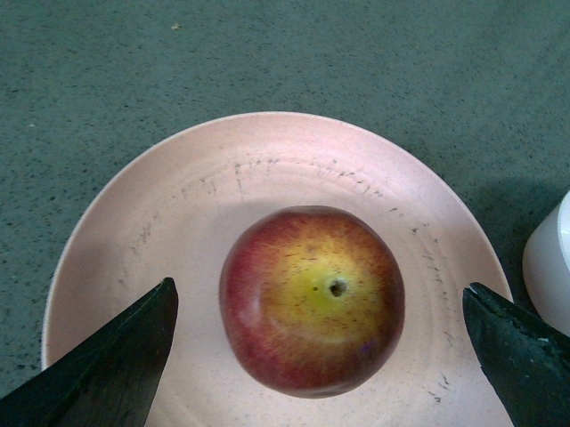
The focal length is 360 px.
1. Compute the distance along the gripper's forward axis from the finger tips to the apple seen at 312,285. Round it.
2 cm forward.
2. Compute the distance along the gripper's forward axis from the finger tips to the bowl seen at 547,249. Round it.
8 cm forward.
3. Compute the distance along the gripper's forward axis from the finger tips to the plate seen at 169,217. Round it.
10 cm forward.
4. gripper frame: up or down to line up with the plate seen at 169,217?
The gripper should go down.
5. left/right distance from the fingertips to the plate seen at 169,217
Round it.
Best guess: 7 cm left.
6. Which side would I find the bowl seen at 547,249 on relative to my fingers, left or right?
For the bowl seen at 547,249, it's right.
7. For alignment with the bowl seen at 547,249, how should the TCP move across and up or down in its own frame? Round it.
Move 14 cm right and 4 cm down.
